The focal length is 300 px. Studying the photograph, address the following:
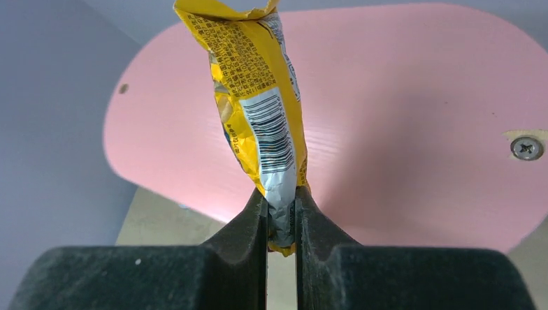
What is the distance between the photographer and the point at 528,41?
15.5cm

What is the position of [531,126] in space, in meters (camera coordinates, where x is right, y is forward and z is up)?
(0.126, 0.141, 0.014)

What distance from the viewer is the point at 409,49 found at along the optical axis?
0.617 ft

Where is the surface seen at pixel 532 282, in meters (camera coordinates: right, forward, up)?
(0.343, 0.382, -0.169)

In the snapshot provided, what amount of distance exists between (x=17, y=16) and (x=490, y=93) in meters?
0.83

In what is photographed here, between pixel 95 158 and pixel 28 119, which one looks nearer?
pixel 28 119

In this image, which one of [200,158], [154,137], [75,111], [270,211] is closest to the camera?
[270,211]

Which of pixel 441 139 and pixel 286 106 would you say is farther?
pixel 441 139

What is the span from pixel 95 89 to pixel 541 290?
94.8 centimetres

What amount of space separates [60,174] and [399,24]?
31.65 inches

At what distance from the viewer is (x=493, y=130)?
149 millimetres

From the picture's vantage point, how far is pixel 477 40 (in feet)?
0.55

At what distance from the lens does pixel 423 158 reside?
0.16m

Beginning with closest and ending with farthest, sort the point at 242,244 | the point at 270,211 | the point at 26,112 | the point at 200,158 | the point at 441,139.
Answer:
the point at 242,244, the point at 270,211, the point at 441,139, the point at 200,158, the point at 26,112

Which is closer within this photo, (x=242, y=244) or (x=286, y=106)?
(x=242, y=244)

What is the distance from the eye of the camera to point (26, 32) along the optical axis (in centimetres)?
64.7

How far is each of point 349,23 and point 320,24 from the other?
0.078ft

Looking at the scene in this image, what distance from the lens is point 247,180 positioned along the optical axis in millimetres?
216

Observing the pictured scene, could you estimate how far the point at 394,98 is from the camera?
7.18 inches

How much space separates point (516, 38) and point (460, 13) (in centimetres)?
3.6

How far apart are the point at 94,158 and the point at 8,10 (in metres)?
0.34

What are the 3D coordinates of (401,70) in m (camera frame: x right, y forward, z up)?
(0.080, 0.186, 0.053)

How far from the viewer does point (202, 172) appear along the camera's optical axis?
24.0 cm
